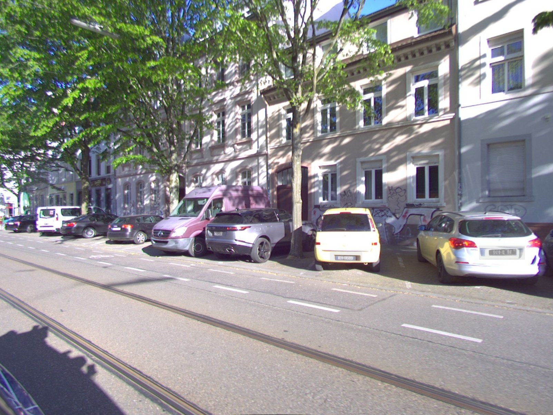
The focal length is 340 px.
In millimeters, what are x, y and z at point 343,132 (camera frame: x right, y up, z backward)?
(2960, 3199, -15158)

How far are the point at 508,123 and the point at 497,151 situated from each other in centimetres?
93

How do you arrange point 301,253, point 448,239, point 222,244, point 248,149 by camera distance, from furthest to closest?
point 248,149, point 301,253, point 222,244, point 448,239

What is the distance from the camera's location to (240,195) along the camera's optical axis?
13.9m

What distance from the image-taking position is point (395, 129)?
45.0 ft

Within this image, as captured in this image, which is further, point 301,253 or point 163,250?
point 163,250

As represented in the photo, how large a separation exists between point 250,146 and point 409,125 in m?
8.72

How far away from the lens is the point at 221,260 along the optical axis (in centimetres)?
1101

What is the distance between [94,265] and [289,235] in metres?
6.06

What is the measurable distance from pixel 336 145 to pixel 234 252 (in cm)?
748

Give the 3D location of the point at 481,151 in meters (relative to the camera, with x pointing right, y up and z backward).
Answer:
(7.02, 1.85, -11.79)

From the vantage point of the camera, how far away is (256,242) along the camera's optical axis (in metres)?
10.4

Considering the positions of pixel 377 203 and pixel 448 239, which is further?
pixel 377 203

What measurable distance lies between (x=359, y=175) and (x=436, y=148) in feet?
10.6

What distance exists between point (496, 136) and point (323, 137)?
6814 mm

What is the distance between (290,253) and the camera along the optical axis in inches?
442

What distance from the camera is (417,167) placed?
530 inches

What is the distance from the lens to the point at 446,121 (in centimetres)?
1252

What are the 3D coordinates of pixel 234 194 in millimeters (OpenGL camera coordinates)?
(-1675, 502, -13594)

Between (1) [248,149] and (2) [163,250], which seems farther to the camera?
(1) [248,149]

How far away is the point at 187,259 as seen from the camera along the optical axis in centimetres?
1166

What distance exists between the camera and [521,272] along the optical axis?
20.2 feet

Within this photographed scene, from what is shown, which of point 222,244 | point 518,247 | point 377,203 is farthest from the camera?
point 377,203
